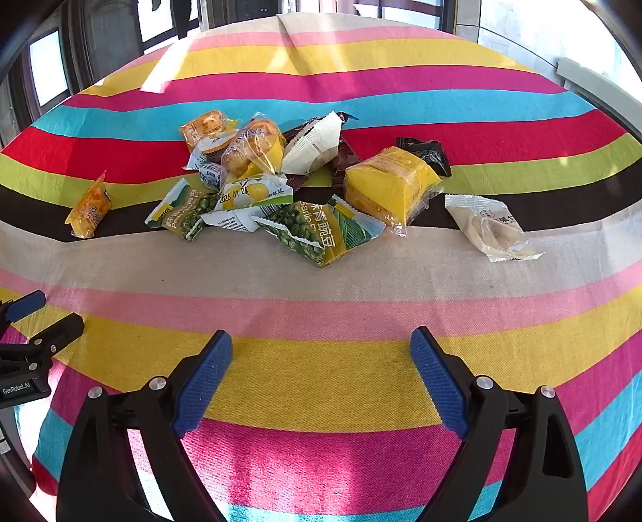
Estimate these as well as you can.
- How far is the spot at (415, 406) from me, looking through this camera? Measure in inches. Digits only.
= 3.8
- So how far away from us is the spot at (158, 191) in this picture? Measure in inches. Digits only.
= 8.3
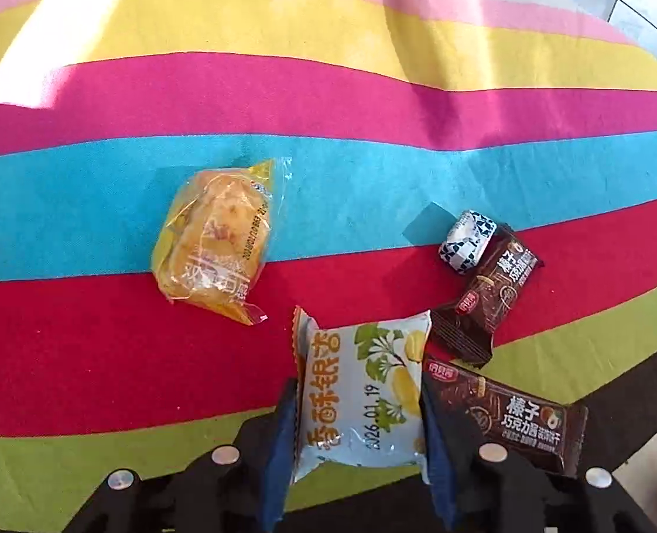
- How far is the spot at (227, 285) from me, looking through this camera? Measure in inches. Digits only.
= 5.1
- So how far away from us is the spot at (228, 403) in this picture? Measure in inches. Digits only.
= 5.2
